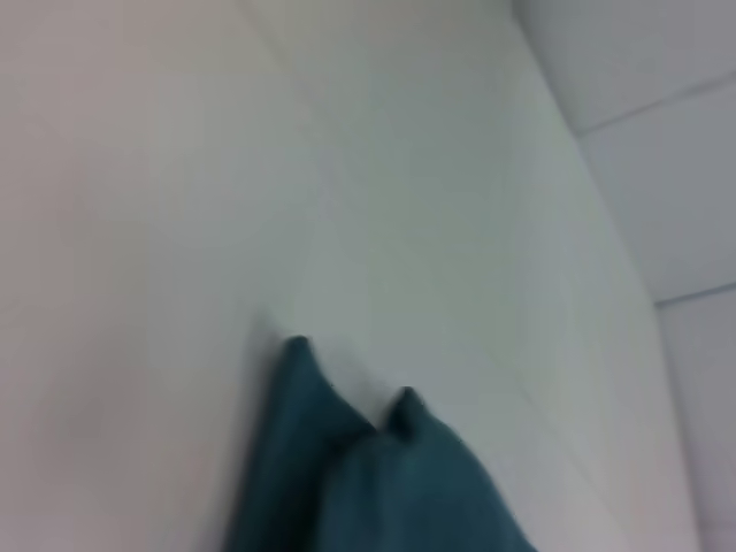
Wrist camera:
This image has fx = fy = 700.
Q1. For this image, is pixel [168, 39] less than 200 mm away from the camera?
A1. nope

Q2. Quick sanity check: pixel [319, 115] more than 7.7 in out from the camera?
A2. yep

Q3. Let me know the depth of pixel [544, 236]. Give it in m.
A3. 0.764 m

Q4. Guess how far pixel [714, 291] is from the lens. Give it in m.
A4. 1.175 m

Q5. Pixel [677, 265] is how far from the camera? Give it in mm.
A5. 1179 mm

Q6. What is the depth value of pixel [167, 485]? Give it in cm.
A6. 21.8 cm

